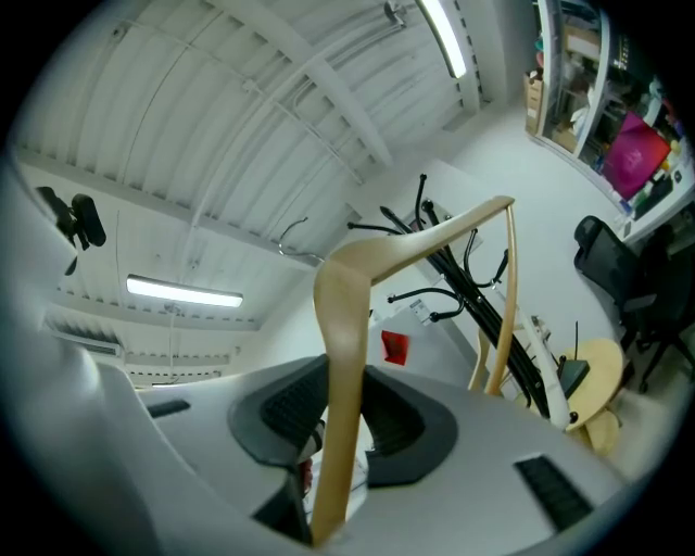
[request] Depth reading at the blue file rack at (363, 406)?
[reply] blue file rack not found
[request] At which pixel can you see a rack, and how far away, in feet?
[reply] (478, 290), 1 ft
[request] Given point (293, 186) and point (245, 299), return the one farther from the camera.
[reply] point (245, 299)
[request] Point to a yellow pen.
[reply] no yellow pen in view
